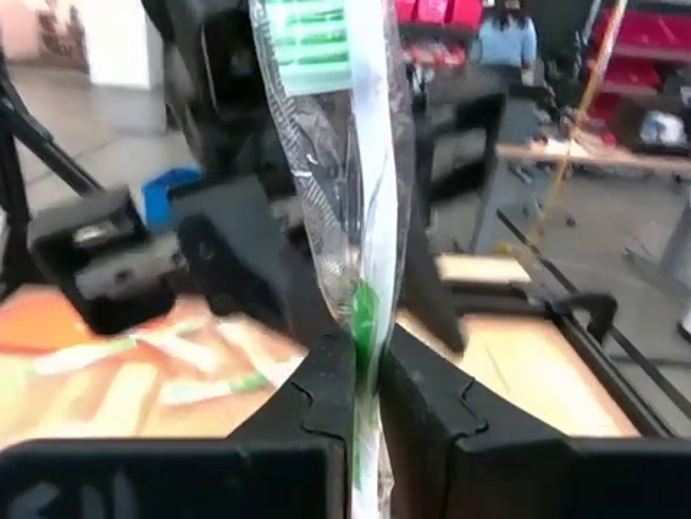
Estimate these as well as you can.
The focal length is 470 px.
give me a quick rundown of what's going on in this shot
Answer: A black gripper is holding a green and white toothbrush in a clear plastic wrapper, close to the camera. Behind it are a light tabletop with more white and green items and an orange one, plus other black robot hardware. The background is a blurry indoor workspace with a desk, red bins on shelves and a person in a light blue top.
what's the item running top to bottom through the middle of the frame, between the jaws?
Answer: a toothbrush in clear plastic
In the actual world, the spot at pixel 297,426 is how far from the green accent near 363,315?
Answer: Roughly 4.0 cm.
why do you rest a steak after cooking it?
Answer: Resting lets the juices settle back into the meat so less runs out when you cut it.
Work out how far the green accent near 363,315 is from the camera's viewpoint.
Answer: Roughly 9.7 cm.
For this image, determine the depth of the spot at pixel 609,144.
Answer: Roughly 237.9 cm.
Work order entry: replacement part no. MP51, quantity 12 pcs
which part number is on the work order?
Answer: MP51
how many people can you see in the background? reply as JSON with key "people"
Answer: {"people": 1}
